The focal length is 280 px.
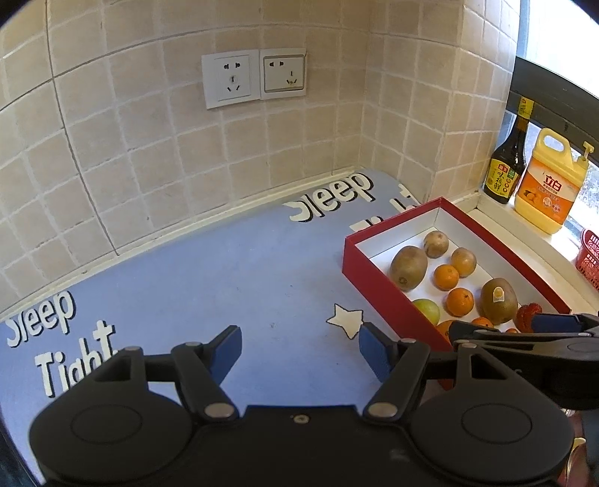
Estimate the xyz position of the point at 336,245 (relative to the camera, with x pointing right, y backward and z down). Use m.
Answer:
(0.059, -0.451, -0.025)

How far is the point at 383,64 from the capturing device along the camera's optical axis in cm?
40.4

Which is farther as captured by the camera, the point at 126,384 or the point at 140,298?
the point at 140,298

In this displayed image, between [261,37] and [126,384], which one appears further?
[261,37]

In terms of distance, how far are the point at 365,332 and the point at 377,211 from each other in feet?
1.325

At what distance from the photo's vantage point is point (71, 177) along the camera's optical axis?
28.1cm

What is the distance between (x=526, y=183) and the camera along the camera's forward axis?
1.514 feet

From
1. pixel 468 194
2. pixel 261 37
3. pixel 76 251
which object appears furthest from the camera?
pixel 468 194

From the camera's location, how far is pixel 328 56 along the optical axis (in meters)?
0.386

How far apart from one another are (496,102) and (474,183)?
20.4 cm

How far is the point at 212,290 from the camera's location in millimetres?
380

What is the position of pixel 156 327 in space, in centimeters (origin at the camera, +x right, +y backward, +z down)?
(-19.3, -33.3, 8.8)

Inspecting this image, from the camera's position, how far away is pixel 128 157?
1.059 ft

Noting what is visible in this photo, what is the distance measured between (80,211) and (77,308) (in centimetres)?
15.2

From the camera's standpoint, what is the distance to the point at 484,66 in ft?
1.038

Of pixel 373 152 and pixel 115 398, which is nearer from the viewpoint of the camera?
pixel 115 398

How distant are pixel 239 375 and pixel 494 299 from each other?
0.347 metres

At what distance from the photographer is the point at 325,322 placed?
1.149ft

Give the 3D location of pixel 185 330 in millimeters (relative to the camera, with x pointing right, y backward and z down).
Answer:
(-148, -333, 89)

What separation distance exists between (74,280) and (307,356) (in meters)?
0.402

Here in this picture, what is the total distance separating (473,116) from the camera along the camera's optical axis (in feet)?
1.265

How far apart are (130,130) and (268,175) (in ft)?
0.843

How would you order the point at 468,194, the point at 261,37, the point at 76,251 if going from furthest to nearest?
the point at 468,194 → the point at 76,251 → the point at 261,37
